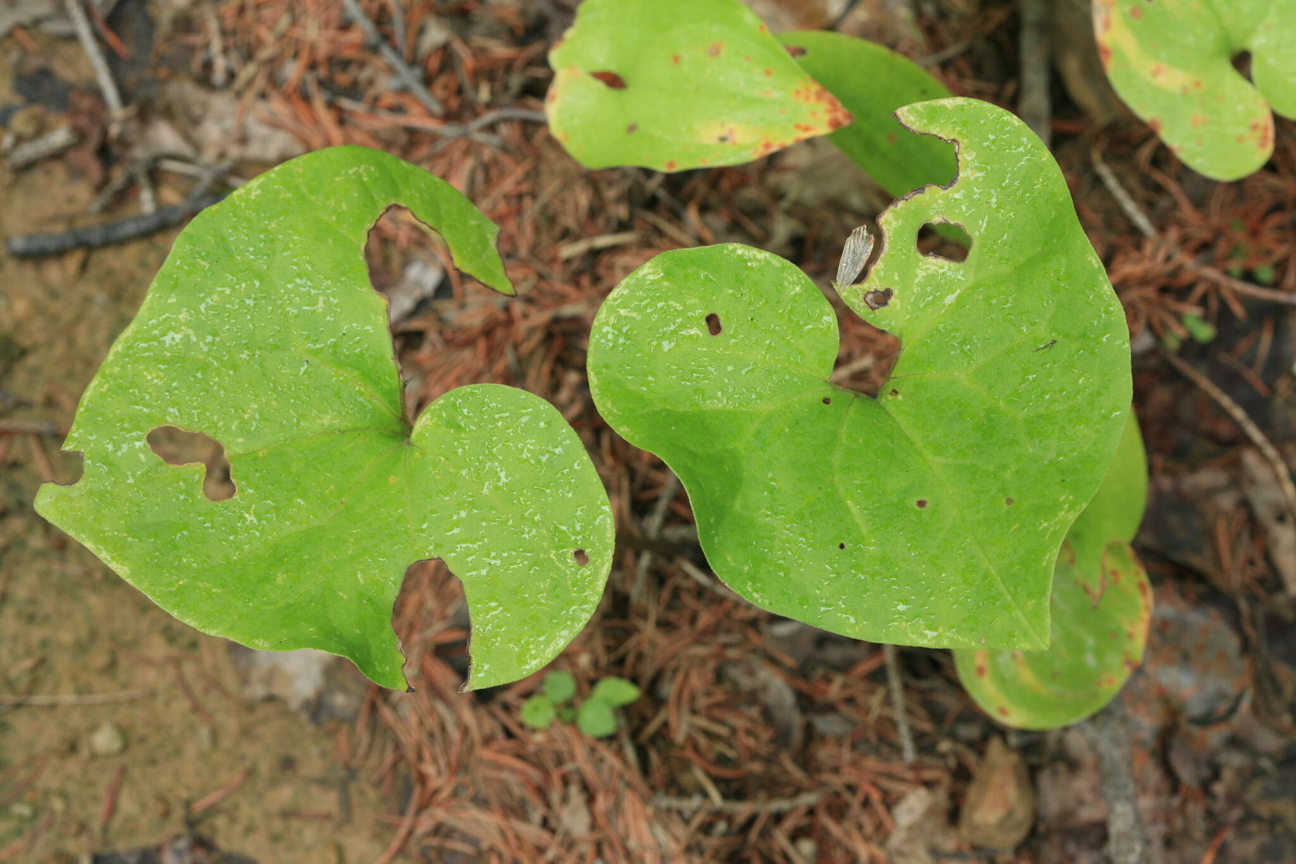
Along the camera's viewing axis, the dry twig at (109, 231) is 21 cm out.
Along the camera's viewing axis, the small stone at (998, 801) is 19 cm out.
Along the camera's viewing axis, pixel (1284, 228) is 21 cm out.
Along the camera's viewing axis, pixel (895, 234) is 14 cm out.
Along the camera's viewing axis, pixel (196, 21) is 22 cm out.
Along the camera's viewing axis, pixel (504, 343) is 20 cm out.
The Euclidean distance from the dry twig at (109, 231) to the small stone at (998, 801) measures 21 cm.
